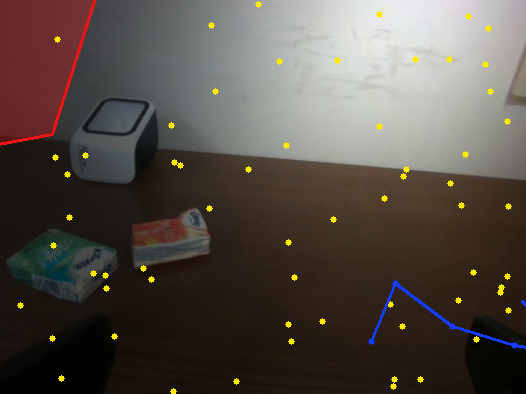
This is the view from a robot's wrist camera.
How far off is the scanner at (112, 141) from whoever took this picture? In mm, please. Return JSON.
{"value_mm": 484}
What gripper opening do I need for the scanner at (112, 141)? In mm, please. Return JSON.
{"value_mm": 116}
